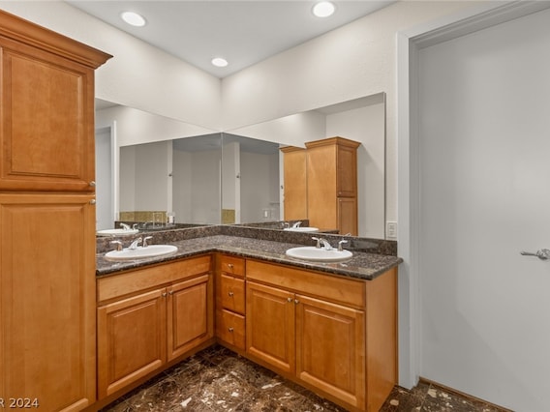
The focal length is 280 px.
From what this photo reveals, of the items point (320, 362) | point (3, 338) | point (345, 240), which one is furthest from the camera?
point (345, 240)

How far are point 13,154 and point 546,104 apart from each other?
2.70 meters

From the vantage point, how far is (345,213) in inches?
84.9

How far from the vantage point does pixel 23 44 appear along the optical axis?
1377 millimetres

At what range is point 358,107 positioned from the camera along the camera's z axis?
207 centimetres

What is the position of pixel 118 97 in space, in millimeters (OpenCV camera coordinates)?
(-1262, -882, 2363)

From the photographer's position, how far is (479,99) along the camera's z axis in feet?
5.52

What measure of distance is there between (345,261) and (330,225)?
49 cm

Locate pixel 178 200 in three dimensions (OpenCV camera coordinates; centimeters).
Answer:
(-94, -5, 284)

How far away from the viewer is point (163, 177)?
8.97ft

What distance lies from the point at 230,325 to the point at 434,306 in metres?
1.49

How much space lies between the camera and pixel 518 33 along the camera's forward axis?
1547mm

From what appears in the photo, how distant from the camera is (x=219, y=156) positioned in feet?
10.2

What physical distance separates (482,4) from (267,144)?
182cm

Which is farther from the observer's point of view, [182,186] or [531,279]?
[182,186]

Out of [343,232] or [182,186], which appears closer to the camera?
[343,232]

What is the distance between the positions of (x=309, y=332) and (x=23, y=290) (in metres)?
1.49

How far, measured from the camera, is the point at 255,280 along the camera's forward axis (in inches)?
81.5

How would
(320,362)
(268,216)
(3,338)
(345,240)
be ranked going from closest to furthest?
(3,338) < (320,362) < (345,240) < (268,216)

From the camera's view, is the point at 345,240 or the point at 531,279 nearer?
the point at 531,279

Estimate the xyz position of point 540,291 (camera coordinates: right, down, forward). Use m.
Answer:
(1.48, 0.48, 1.51)

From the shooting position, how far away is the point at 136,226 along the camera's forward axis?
2506 millimetres

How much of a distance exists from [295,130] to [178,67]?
1355 mm
